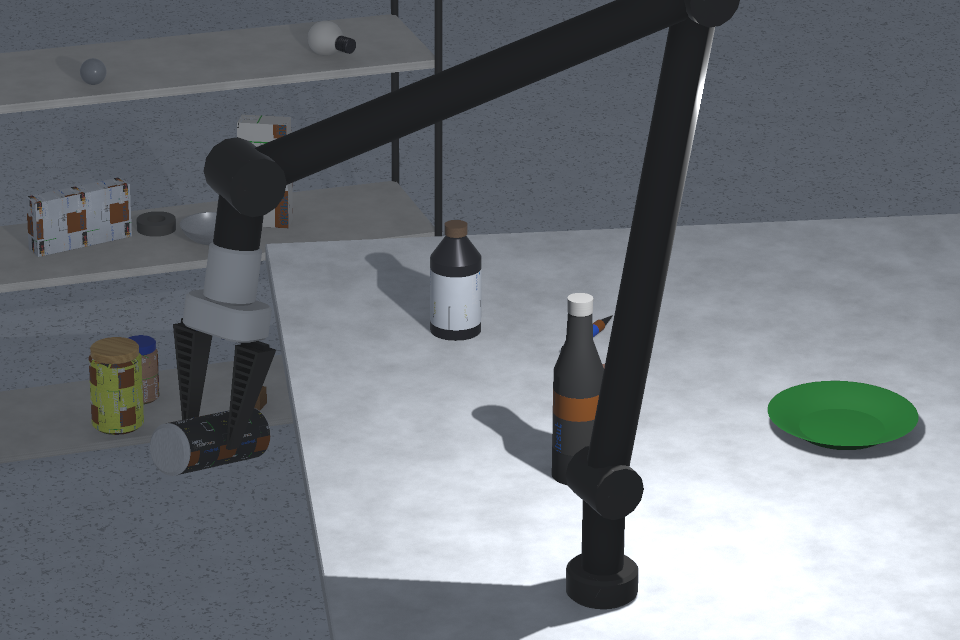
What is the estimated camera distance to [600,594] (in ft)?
11.427

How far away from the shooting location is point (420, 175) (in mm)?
6461

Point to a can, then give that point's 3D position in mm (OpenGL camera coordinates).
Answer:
(205, 443), at (-274, -123, -3169)

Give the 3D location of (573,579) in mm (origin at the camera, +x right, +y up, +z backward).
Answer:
(103, -286, -3494)

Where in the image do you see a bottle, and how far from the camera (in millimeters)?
(455, 285), 4111 millimeters

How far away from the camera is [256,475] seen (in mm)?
5227

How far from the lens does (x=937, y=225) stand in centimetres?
451.5

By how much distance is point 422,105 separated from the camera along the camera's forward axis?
3179 millimetres

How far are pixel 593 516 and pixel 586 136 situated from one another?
3262mm

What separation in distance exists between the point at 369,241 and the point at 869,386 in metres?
0.824

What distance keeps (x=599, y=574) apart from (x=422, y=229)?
76.03 inches

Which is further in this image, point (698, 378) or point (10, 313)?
point (10, 313)

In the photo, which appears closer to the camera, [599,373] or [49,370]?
[599,373]

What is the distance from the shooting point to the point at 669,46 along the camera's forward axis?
10.818 ft

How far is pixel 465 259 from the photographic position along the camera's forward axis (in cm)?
410.5

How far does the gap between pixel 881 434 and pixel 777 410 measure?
131 millimetres

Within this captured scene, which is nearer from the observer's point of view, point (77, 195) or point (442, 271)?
point (442, 271)

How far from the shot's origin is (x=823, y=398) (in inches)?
156.08

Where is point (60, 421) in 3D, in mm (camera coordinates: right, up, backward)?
(-710, -172, -5375)
